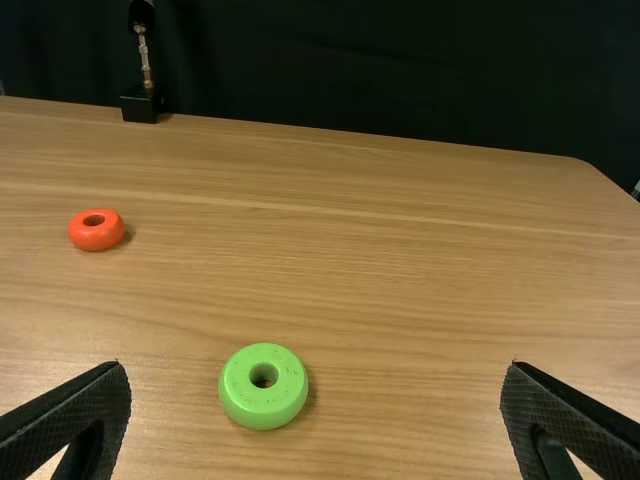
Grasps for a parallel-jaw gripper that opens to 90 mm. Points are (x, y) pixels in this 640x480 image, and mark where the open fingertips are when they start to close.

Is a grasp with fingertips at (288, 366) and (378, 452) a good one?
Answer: No

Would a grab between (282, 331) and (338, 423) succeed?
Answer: No

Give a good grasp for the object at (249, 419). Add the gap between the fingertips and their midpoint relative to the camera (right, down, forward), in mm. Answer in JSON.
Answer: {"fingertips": [[201, 391], [323, 394]], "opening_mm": 74, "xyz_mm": [-31, 93, 237]}

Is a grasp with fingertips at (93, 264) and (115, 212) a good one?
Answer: Yes

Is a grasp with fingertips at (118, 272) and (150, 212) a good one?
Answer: No

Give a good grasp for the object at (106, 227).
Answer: [[57, 245], [138, 228]]

